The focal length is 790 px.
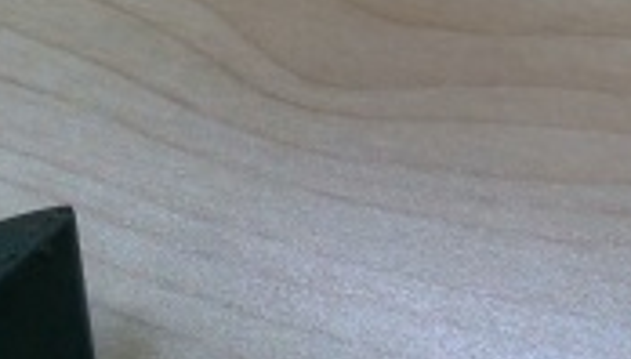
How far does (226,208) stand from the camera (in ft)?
0.361

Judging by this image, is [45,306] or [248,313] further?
[248,313]

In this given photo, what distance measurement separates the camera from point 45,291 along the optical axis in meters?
0.080

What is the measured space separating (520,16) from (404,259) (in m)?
0.044

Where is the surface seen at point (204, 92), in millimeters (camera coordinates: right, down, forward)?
(-16, -13, 119)

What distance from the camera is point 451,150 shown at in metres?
0.111

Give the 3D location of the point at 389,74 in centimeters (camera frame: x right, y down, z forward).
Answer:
(1.1, -1.6, 11.8)

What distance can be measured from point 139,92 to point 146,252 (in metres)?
0.026

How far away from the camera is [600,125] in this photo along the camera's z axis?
0.110 metres

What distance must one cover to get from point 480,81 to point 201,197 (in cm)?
4.4

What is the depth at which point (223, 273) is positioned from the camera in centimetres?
10.6

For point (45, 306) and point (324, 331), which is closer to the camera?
point (45, 306)

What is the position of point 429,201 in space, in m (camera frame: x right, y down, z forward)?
(0.016, 0.003, 0.108)

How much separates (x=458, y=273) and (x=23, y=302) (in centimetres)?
5.3

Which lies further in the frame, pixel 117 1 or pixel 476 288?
pixel 117 1

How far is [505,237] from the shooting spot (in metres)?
0.104

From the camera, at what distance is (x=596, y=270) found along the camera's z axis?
0.101 metres

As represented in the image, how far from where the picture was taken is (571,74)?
0.376 feet

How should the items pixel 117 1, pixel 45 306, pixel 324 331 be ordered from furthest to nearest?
pixel 117 1, pixel 324 331, pixel 45 306

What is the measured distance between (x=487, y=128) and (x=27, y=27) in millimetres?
73

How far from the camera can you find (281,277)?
0.344 ft

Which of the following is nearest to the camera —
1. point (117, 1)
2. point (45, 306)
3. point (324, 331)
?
point (45, 306)

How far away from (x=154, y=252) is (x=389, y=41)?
0.153ft
